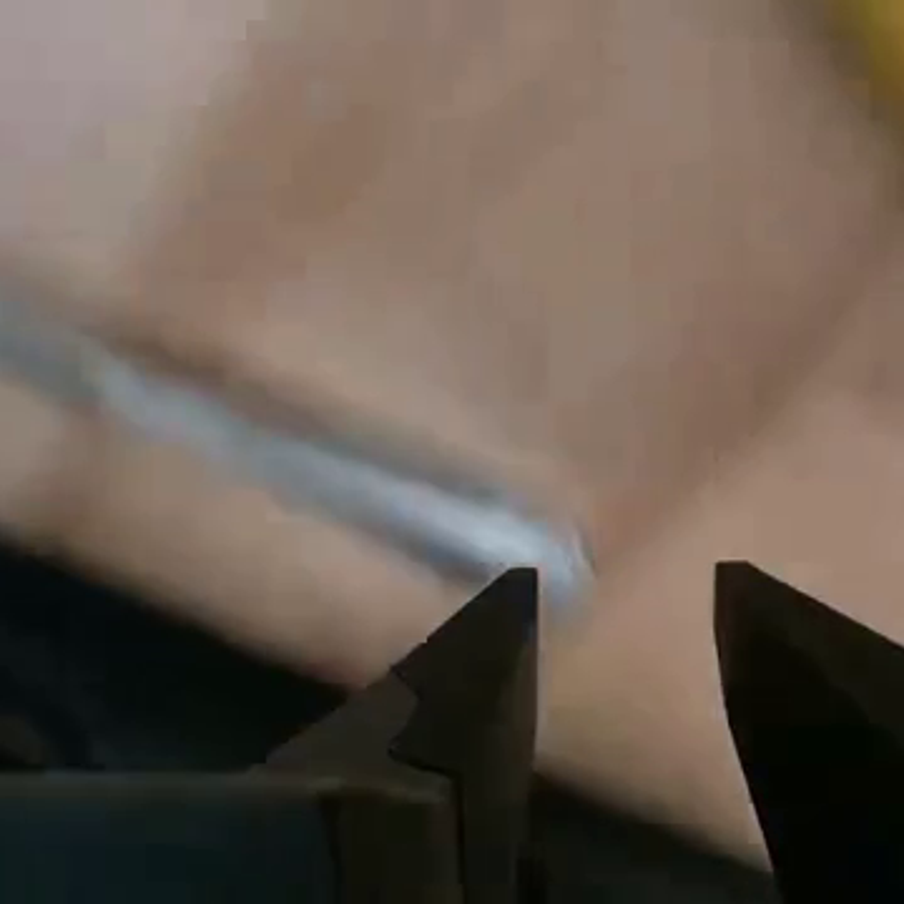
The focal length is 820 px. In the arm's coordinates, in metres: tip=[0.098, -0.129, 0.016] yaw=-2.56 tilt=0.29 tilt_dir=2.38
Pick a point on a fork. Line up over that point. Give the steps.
Fork: pixel (174, 415)
Going straight down, the gripper lands at: (610, 502)
Offset right in the picture ≈ -0.062 m
Offset up in the picture ≈ 0.018 m
Picture right, in the arm's axes = (cos(yaw), sin(yaw)) = (cos(-2.56), sin(-2.56)) = (-0.836, -0.549)
Picture up, in the arm's axes = (-sin(yaw), cos(yaw)) = (0.549, -0.836)
Move = offset right × picture right + offset up × picture up = -0.062 × (-0.836, -0.549) + 0.018 × (0.549, -0.836) = (0.062, 0.019) m
New position = tip + move = (0.098, -0.129) + (0.062, 0.019) = (0.160, -0.110) m
Distance to move = √(0.062² + 0.019²) = 0.065 m
Lined up to begin with (within 0.02 m)? 0.065 ≥ 0.02, so no
